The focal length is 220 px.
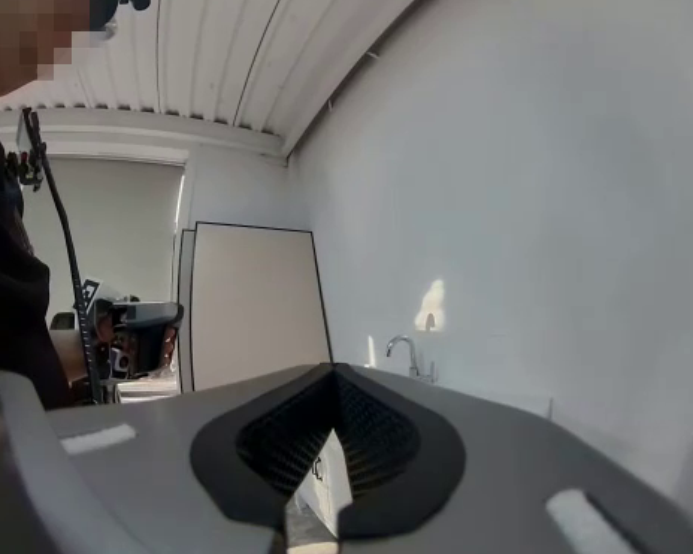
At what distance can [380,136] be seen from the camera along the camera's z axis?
118.1 cm

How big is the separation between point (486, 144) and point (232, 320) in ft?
5.369

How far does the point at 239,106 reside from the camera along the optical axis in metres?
1.618

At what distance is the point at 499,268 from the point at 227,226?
1674 millimetres

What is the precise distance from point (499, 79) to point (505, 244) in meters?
0.657

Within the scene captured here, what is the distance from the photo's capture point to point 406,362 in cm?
107.1

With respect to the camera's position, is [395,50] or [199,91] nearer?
[395,50]

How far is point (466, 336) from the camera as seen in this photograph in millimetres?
826

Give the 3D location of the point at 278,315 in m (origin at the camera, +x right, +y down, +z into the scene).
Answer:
(-0.471, 0.276, 1.531)

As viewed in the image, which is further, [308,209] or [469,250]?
[308,209]

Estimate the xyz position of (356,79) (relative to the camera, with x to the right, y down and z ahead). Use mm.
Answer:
(88, -1474, 1332)

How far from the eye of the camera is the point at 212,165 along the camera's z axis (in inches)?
71.52

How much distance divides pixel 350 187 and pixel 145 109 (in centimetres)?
212.3

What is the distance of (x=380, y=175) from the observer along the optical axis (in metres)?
1.204

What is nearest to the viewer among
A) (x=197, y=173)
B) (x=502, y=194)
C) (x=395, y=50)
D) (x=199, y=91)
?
(x=502, y=194)

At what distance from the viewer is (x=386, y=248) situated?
119.1 centimetres

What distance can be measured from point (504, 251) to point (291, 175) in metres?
2.141

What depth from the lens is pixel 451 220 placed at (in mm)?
866

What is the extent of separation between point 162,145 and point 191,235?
99.5 cm

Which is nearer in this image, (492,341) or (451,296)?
(492,341)

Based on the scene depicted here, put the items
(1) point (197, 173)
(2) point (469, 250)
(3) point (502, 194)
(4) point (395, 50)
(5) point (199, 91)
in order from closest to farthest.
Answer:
1. (3) point (502, 194)
2. (2) point (469, 250)
3. (4) point (395, 50)
4. (5) point (199, 91)
5. (1) point (197, 173)

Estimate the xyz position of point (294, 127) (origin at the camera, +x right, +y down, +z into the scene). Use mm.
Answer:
(-478, -1393, 1810)

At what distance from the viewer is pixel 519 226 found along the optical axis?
649 millimetres
